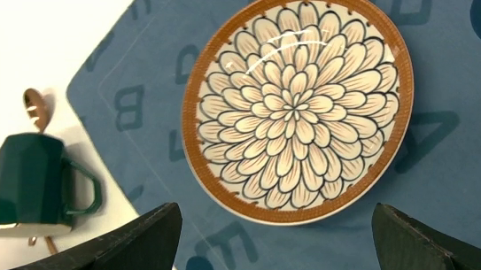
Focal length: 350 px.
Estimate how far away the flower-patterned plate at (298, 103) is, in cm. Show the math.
Actual size: about 20.3 cm
Opposite edges: (228, 208), (367, 0)
Apparent size = sqrt((367 - 228)^2 + (208 - 0)^2) = 250 px
Depth = focal length * actual size / apparent size = 350 * 20.3 / 250 = 28.4 cm
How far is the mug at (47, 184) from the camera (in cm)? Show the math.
Actual size: about 11.5 cm
Opposite edges: (47, 135), (47, 235)
Apparent size = 235 - 135 = 100 px
Depth = focal length * actual size / apparent size = 350 * 11.5 / 100 = 40.2 cm
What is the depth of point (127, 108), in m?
0.410
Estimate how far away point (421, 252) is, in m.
0.097
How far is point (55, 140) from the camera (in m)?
0.407
